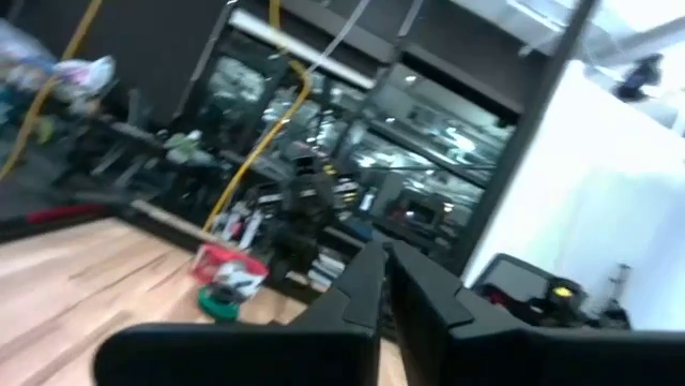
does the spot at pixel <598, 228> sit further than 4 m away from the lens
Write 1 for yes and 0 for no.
0
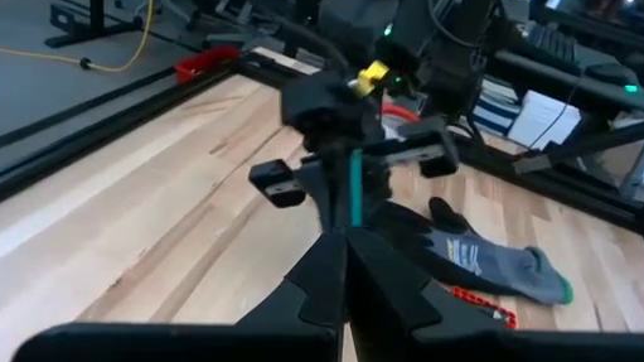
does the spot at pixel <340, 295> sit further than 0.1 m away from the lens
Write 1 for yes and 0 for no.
0
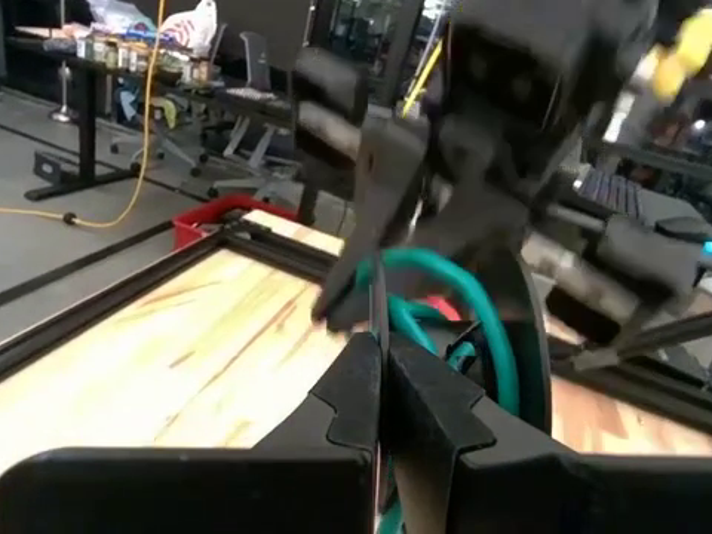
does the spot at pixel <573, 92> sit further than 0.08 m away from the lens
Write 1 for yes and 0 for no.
1
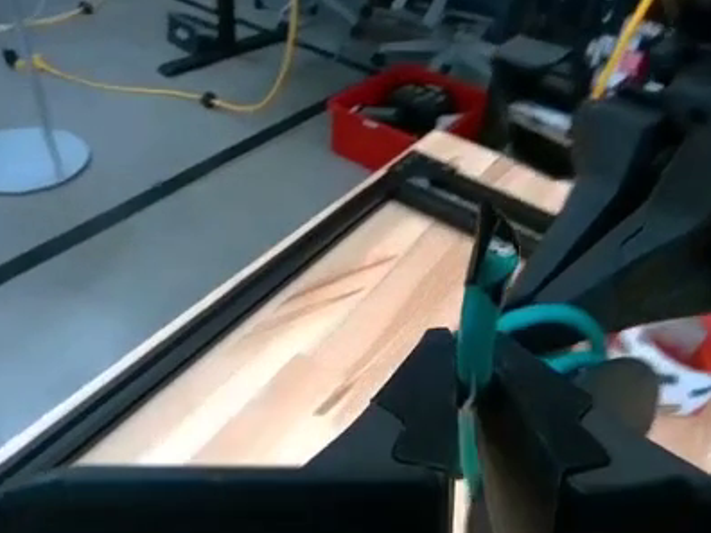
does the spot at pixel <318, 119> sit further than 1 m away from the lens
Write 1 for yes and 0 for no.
1
